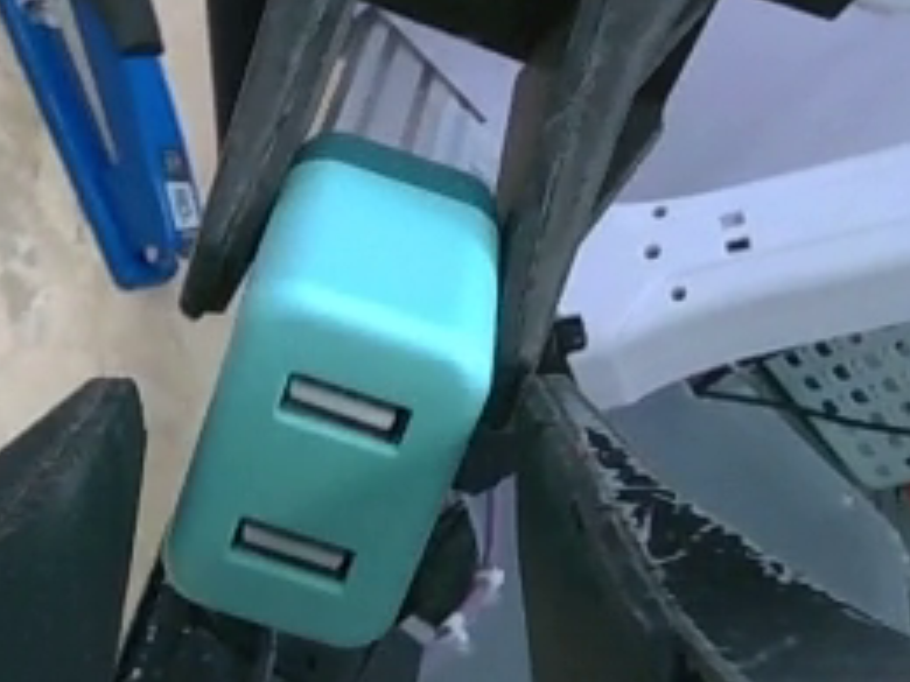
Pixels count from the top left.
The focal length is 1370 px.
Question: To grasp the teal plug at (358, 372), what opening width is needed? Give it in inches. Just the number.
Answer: 1.0

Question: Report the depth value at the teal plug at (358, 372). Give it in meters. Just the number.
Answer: 0.131

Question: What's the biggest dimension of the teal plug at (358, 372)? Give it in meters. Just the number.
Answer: 0.054

